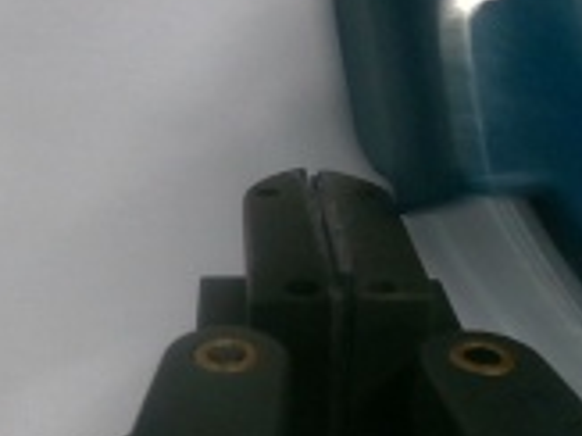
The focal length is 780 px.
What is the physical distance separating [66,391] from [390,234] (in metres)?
0.060

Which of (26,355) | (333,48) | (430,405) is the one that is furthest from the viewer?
(333,48)

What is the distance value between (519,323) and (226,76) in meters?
0.065

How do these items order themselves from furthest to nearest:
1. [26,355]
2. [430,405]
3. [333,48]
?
[333,48] → [26,355] → [430,405]

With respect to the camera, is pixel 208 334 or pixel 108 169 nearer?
pixel 208 334

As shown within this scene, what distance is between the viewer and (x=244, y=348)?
0.079 m

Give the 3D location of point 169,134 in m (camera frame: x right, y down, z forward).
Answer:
(-0.021, -0.014, 0.133)

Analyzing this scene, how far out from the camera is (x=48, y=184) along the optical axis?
0.127m

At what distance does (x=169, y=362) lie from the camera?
7.5 centimetres

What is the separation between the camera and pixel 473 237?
4.88 inches

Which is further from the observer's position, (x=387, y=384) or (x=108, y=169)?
(x=108, y=169)

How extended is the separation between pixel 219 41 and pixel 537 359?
0.277ft

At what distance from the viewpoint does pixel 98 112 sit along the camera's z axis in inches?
5.17

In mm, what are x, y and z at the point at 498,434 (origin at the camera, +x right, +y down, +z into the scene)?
(18, 19, 67)

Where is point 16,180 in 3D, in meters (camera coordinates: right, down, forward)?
(-0.045, -0.006, 0.126)

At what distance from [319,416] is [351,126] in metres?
0.068

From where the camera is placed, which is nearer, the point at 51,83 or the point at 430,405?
the point at 430,405

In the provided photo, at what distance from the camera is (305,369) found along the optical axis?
0.085 metres

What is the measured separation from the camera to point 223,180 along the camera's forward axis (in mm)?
135

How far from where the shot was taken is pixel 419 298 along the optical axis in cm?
8.3

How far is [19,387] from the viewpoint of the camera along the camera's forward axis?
119mm

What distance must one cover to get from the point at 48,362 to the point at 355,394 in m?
0.059

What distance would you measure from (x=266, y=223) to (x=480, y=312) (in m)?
0.044
